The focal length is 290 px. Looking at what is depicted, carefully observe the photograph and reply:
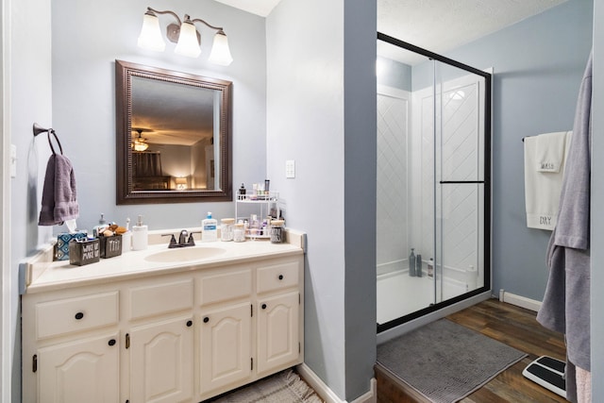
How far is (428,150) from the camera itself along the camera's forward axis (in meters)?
2.71

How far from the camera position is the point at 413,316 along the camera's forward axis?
211cm

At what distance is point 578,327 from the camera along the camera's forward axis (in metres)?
0.79

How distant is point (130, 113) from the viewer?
71.7 inches

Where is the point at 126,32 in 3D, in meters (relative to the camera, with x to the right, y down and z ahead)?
(-1.09, -1.05, 1.80)

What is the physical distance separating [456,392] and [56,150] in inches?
98.6

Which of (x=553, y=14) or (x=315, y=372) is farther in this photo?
(x=553, y=14)

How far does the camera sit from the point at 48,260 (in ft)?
4.62

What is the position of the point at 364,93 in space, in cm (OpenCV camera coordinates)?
(34, -58, 155)

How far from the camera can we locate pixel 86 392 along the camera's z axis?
124 cm

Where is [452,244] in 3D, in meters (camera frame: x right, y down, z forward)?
(1.39, 0.40, 2.67)

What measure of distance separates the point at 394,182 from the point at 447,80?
102cm

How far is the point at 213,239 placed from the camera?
199cm

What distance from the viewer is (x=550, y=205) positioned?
7.22 feet

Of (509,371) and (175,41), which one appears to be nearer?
(509,371)

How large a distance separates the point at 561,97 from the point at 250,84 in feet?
7.75

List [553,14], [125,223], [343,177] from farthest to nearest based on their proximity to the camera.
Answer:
[553,14] → [125,223] → [343,177]

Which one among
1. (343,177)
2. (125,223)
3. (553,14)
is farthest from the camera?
(553,14)

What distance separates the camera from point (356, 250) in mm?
1544

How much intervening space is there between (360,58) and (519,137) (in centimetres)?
179

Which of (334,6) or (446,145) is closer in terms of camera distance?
(334,6)

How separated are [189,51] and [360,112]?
48.1 inches

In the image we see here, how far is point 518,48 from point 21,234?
351 centimetres
